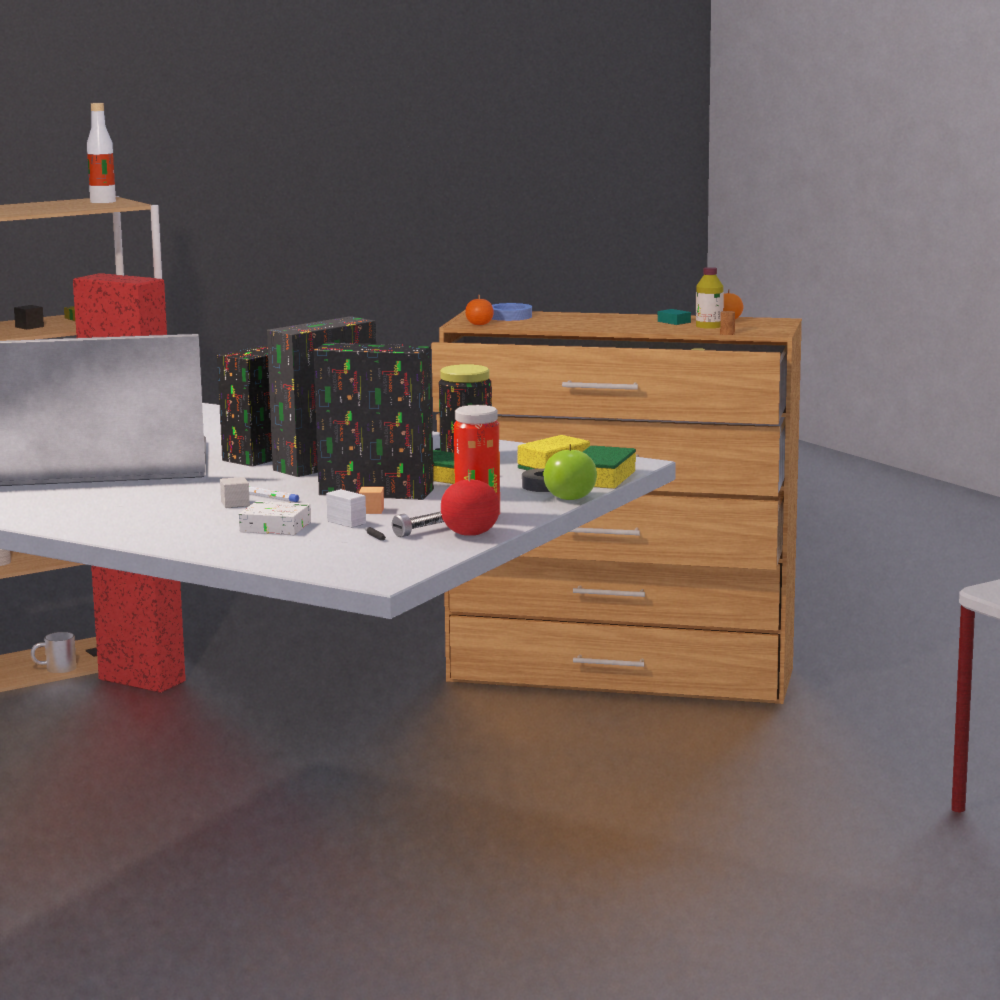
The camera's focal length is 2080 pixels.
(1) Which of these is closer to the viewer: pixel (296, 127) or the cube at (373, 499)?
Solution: cube at (373, 499)
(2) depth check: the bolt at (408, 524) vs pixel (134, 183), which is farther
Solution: pixel (134, 183)
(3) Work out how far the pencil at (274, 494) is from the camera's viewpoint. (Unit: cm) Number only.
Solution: 298
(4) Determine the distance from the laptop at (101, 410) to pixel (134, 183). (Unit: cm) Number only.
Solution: 349
